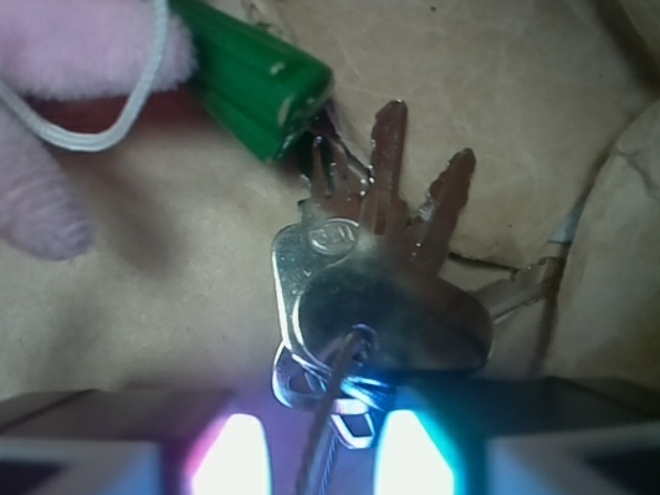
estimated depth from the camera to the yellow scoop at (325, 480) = yellow scoop not visible
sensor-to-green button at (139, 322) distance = green button not found
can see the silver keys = YES
